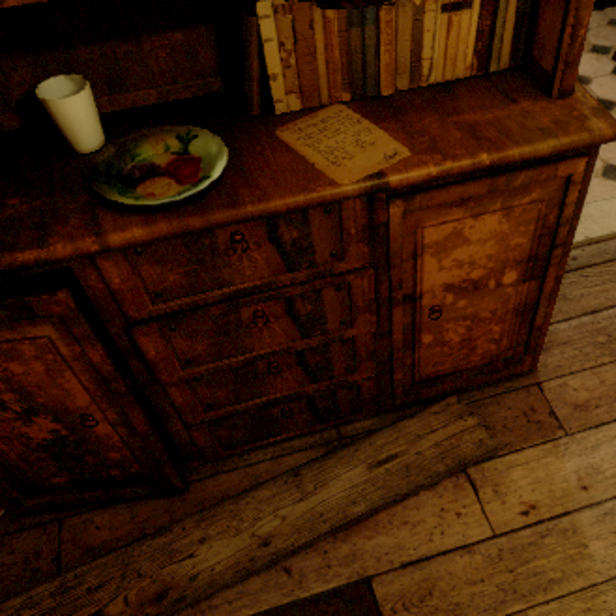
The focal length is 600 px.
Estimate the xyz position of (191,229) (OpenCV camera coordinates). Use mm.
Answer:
(-236, -156, 1368)

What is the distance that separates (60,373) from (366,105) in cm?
100

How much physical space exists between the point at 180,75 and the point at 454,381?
47.9 inches

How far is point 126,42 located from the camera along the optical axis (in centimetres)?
162

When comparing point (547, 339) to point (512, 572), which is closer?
point (512, 572)

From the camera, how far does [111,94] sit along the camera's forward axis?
5.54ft

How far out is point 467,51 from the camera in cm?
161

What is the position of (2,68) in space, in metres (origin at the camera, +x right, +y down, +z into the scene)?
(-0.69, -0.53, 1.60)

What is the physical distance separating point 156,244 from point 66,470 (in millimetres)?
827

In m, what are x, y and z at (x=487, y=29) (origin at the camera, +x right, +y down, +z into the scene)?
(0.46, -0.68, 1.58)

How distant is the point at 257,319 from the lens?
1.62 metres

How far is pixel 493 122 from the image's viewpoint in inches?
58.8

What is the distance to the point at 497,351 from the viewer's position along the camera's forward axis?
6.48 feet

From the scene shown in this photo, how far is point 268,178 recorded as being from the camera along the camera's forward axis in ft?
4.69

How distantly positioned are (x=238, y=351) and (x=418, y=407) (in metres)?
0.73

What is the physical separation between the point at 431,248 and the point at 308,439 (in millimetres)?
823

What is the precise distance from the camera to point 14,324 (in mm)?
1394

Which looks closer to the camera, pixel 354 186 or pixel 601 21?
pixel 354 186

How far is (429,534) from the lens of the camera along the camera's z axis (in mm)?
1734

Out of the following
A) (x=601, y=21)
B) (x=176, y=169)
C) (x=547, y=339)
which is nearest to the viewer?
(x=176, y=169)

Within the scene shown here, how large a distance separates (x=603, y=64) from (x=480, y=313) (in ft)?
8.47

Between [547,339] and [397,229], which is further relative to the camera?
[547,339]

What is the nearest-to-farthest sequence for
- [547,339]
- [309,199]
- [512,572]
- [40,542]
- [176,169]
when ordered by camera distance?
[309,199], [176,169], [512,572], [40,542], [547,339]
